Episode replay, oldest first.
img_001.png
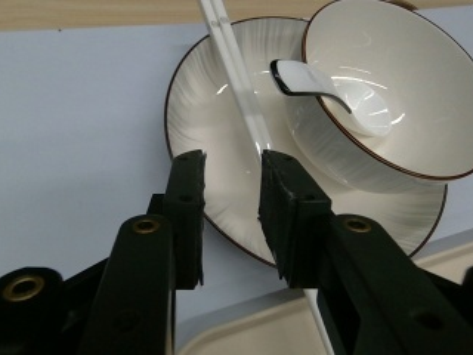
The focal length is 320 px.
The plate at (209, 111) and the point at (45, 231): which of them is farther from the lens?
the plate at (209, 111)

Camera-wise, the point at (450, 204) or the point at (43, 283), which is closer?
the point at (43, 283)

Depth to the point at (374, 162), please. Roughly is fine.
15cm

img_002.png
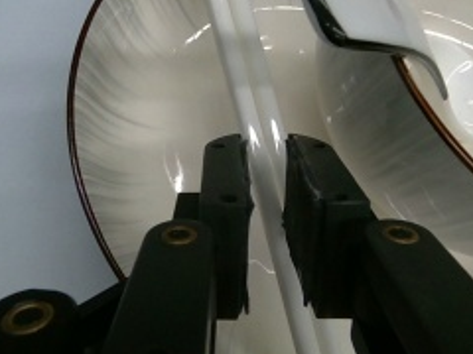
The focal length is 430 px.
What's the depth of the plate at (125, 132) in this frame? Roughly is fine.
13cm

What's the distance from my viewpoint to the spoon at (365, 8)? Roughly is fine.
7cm

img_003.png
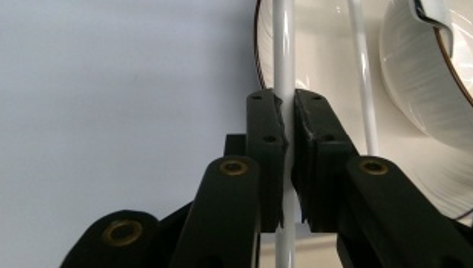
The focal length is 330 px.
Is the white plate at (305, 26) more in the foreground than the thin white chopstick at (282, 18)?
no

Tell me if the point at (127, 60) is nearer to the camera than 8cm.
no

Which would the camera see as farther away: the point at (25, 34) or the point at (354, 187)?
the point at (25, 34)

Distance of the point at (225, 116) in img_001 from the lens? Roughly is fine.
22cm

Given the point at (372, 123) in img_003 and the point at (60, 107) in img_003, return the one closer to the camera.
the point at (60, 107) in img_003

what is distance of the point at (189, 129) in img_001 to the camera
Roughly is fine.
20cm

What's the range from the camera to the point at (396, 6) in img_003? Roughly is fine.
16cm

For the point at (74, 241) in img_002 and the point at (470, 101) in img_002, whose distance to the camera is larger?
the point at (470, 101) in img_002

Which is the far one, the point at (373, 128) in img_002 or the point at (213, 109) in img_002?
the point at (213, 109) in img_002

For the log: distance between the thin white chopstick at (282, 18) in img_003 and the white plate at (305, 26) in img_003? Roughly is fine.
9cm

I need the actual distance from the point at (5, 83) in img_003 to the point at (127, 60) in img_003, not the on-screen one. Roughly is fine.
5cm

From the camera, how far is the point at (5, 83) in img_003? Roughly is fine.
15cm

